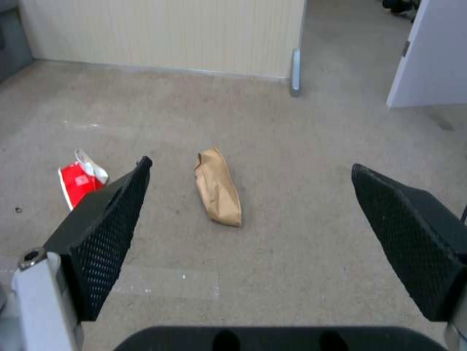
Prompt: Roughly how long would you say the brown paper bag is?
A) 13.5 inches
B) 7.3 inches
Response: B)

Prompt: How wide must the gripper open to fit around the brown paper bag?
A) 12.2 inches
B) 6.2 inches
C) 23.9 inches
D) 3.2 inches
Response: D)

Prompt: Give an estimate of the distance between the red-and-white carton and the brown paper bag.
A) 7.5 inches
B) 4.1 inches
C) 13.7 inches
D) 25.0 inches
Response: C)

